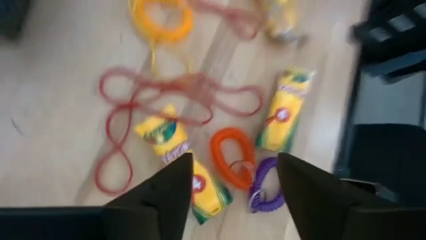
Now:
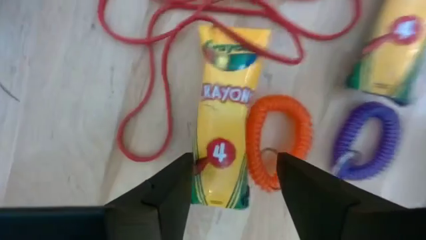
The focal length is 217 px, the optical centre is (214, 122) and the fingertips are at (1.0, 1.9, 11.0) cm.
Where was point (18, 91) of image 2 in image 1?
[24, 126]
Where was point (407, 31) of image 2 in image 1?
[283, 115]
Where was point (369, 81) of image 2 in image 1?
[267, 142]
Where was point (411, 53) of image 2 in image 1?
[286, 126]
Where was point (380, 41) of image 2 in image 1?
[271, 119]
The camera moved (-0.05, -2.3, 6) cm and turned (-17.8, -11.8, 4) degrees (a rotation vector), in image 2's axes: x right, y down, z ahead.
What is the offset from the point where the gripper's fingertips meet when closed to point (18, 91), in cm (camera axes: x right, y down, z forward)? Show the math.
Match in image 1: (24, 126)
Lens distortion: small
With the camera's turn undone = (24, 126) rotated by (17.8, 11.8, -4) degrees = (86, 72)
Disparity in x = 86 - 18 = 68 px
Pixels from centre = 86 - 214 = -128 px
Depth = (focal length · move right - pixels from centre · move ahead) / disparity = (217 · (-0.05) - (-128) · 6) / 68 = (-10.85 - (-768)) / 68 = 757.15 / 68 = 11.1 cm
Right of the camera ≈ -10.2 cm
Down from the camera ≈ -1.6 cm
Offset = (right, down, depth) - fingertips = (-10.2, -1.6, 11.1) - (1.0, 1.9, 11.0) = (-11.2, -3.5, 0.1) cm
Would closing now pinch that exact spot? no
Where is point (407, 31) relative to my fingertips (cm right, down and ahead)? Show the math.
Match in image 1: (283, 115)
Lens distortion: small
With the camera's turn undone = (283, 115) rotated by (17.8, 11.8, -4) degrees = (340, 32)
Disparity in x = 340 - 407 = -67 px
Pixels from centre = 340 - 214 = 126 px
Depth = (focal length · move right - pixels from centre · move ahead) / disparity = (217 · (-0.05) - 126 · 6) / (-67) = (-10.85 - 756) / (-67) = -766.85 / (-67) = 11.4 cm
Right of the camera ≈ 10.3 cm
Down from the camera ≈ -4.8 cm
Offset = (right, down, depth) - fingertips = (10.3, -4.8, 11.4) - (1.0, 1.9, 11.0) = (9.3, -6.7, 0.4) cm
Would closing now pinch that exact spot? no
